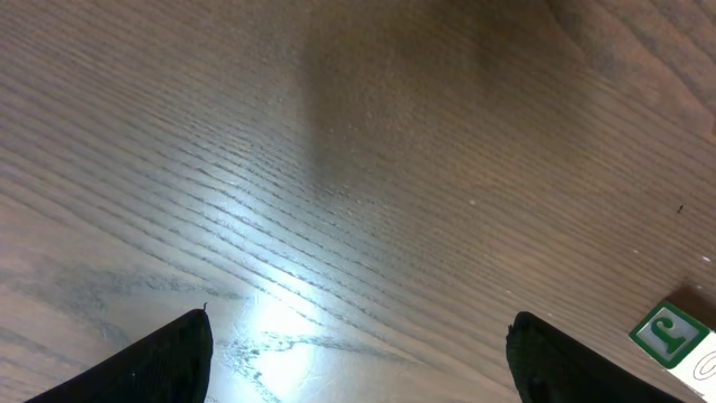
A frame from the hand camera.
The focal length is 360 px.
<question>Range to the green-printed block in centimetres?</question>
<answer>20.1</answer>
<question>Gripper needs to go left or right to reach the green-printed block?</question>
<answer>right</answer>
